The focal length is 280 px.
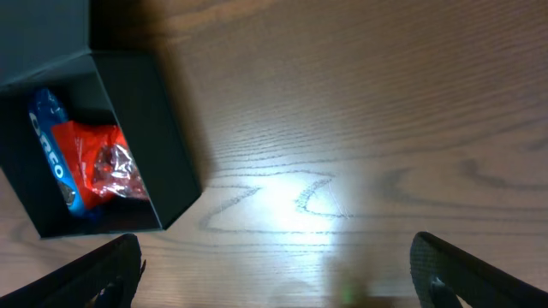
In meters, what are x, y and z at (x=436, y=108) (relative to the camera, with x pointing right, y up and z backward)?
(0.151, 0.040, -0.252)

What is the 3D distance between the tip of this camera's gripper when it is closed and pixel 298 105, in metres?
0.209

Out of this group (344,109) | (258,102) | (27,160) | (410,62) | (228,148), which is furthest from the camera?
(27,160)

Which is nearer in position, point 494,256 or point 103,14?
point 494,256

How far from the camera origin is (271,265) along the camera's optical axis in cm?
36.6

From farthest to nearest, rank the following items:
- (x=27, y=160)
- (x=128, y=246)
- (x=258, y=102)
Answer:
(x=27, y=160) > (x=258, y=102) > (x=128, y=246)

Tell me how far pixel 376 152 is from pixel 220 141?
171mm

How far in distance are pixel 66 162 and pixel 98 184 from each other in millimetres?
56

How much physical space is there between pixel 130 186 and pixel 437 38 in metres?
0.347

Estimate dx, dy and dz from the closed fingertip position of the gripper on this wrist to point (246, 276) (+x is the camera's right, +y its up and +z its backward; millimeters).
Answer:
(-35, -138, -290)

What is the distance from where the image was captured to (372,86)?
26.0cm

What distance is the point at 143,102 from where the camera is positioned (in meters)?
0.288

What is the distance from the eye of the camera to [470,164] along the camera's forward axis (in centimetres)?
26.0

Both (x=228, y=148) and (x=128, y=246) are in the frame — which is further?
(x=228, y=148)

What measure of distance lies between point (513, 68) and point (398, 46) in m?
0.092

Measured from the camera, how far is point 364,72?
258 millimetres

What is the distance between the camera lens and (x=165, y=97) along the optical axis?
322 millimetres

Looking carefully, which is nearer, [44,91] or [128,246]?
[128,246]

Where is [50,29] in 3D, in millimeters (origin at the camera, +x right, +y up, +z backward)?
(-205, 114, -255)

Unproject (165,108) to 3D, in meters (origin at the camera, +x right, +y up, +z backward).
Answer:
(-0.122, 0.051, -0.320)

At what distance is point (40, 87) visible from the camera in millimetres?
331

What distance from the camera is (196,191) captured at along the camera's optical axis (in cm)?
34.9

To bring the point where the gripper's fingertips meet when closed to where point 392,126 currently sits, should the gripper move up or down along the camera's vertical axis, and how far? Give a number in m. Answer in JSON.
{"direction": "up", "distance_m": 0.060}

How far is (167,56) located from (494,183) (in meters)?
0.356

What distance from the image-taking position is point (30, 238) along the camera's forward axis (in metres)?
0.493

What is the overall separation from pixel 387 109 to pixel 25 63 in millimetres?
349

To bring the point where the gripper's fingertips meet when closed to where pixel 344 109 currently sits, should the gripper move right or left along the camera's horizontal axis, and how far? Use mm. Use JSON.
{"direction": "right", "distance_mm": 72}
